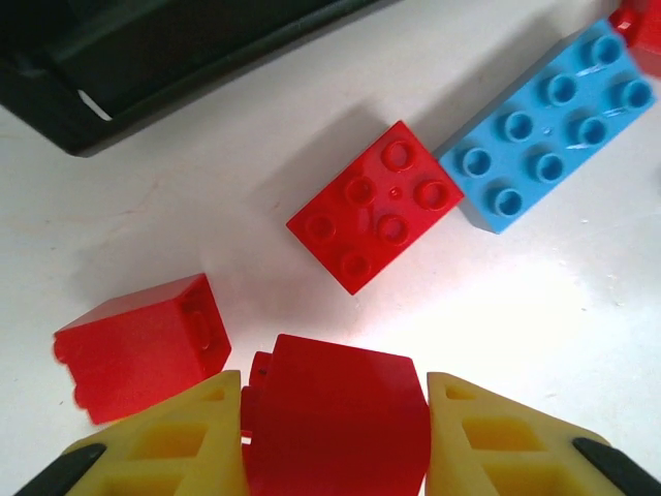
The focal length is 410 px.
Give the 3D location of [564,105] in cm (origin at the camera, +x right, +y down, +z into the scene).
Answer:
(7.1, -4.3, 12.2)

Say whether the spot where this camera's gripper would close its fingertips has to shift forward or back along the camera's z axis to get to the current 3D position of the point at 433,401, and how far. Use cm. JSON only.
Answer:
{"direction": "back", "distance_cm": 1.7}

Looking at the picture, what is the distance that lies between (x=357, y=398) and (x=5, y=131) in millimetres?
146

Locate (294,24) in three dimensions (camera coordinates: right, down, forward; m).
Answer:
(-0.010, -0.059, 0.106)

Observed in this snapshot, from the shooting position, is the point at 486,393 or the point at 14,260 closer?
the point at 486,393

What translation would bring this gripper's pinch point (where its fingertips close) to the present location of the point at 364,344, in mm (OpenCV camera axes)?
(11, 2, 61)

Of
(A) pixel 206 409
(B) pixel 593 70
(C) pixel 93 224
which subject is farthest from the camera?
(C) pixel 93 224

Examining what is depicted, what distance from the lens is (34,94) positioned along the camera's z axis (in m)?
0.096

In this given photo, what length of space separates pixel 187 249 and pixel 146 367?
43 millimetres

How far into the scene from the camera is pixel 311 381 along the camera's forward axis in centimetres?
8.2

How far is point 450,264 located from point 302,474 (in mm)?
99

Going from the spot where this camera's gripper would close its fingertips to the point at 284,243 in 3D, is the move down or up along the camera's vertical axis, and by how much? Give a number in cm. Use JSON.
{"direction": "up", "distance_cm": 3.6}

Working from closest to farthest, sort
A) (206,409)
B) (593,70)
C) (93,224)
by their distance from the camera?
(206,409)
(593,70)
(93,224)

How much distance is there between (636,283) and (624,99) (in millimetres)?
74

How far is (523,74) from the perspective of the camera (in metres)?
0.135

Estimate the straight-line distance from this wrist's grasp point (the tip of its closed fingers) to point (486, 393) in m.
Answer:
0.033

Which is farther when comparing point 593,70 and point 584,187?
point 584,187

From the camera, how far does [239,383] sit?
8.4 centimetres

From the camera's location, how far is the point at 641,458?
0.169 metres

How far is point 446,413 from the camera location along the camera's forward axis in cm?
7.2

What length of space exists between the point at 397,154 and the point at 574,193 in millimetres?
73

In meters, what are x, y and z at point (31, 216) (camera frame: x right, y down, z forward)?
(-0.105, -0.011, 0.141)

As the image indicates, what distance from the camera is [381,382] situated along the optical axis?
0.084 metres

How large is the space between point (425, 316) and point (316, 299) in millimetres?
42

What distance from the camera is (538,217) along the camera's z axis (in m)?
0.148

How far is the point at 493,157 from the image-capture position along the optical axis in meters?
0.121

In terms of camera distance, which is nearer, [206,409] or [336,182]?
[206,409]
